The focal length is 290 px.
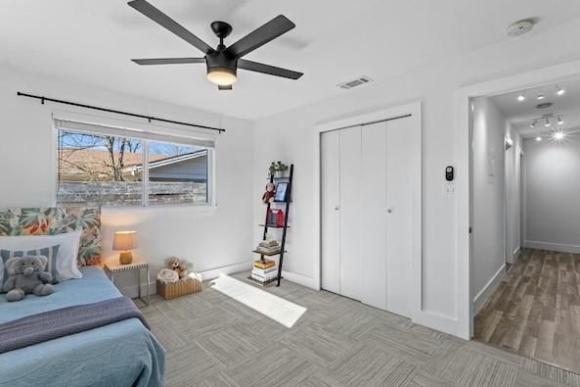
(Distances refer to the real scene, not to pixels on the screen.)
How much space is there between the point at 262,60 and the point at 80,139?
2.35 metres

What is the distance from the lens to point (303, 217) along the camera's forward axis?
4.02m

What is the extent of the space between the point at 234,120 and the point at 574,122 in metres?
5.67

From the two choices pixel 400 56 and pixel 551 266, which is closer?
pixel 400 56

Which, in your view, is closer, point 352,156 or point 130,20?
point 130,20

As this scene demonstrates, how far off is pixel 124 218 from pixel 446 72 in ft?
12.5

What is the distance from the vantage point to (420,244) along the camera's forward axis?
2769mm

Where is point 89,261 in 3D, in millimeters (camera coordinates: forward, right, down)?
(3155, -2164, 731)

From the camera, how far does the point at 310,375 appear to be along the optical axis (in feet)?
6.82

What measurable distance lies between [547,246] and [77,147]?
27.9 ft

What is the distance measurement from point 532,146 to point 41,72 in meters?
8.34

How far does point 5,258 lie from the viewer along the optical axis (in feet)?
7.85

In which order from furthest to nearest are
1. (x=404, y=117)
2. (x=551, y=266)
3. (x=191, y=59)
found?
1. (x=551, y=266)
2. (x=404, y=117)
3. (x=191, y=59)

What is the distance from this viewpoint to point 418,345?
2415mm

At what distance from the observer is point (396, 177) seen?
3.03m

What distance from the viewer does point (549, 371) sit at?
6.64 ft

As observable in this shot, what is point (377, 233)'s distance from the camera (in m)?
3.21

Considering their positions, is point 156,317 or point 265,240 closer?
point 156,317

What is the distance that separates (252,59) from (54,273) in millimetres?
2548

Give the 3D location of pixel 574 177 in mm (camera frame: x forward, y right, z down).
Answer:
(5615, 5718, -313)

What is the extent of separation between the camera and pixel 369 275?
3281mm

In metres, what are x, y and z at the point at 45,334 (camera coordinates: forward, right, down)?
(1.58, -1.32, 0.76)

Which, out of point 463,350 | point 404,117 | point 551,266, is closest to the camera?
point 463,350
